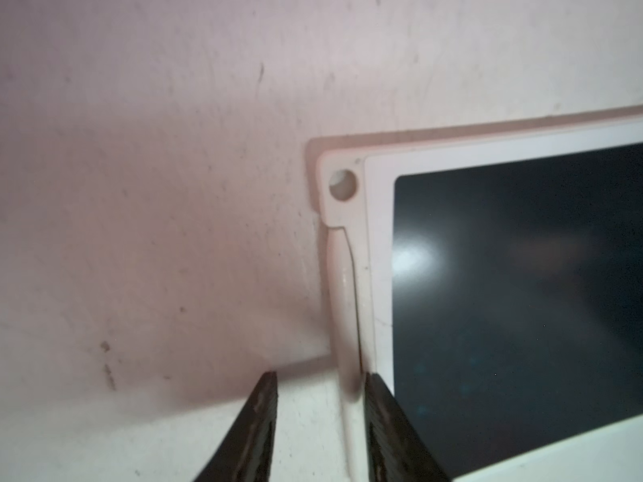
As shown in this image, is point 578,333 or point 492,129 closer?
point 492,129

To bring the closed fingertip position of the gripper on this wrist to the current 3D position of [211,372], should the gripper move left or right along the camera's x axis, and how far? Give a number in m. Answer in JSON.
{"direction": "left", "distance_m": 0.036}

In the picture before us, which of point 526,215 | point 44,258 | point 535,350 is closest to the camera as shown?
point 44,258

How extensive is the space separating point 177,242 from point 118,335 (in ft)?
0.114

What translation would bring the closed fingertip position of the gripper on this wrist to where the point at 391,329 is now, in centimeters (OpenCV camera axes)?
(2.7, -1.9, 0.2)

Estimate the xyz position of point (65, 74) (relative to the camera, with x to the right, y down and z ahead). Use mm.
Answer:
(-58, -36, 60)

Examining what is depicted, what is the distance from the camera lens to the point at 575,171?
0.296 ft

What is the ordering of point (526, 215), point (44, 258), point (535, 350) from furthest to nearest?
point (535, 350), point (526, 215), point (44, 258)

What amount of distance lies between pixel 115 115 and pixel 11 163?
2.7cm

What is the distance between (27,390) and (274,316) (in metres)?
0.079

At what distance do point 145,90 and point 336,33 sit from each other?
4.8 centimetres

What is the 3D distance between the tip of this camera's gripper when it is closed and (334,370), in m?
0.010

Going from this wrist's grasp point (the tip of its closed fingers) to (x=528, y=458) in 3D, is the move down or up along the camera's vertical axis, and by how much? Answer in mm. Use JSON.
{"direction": "down", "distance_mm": 56}

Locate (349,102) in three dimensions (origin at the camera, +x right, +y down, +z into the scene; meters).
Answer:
(0.007, -0.035, 0.073)

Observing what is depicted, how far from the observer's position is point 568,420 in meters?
0.138

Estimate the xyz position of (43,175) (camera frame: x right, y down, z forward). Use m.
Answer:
(-0.069, -0.015, 0.065)

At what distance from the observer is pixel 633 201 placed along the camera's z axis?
9.9 centimetres

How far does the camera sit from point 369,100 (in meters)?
0.073

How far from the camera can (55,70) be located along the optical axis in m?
0.059

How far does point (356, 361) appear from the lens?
3.89 inches

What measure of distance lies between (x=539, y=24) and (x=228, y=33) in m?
0.084

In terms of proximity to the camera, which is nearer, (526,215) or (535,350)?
(526,215)

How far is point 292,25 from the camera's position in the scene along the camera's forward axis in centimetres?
6.5

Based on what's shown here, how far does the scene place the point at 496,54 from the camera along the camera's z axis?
75 mm

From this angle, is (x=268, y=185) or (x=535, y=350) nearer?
(x=268, y=185)

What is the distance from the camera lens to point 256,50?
6.5cm

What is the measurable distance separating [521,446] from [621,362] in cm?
6.0
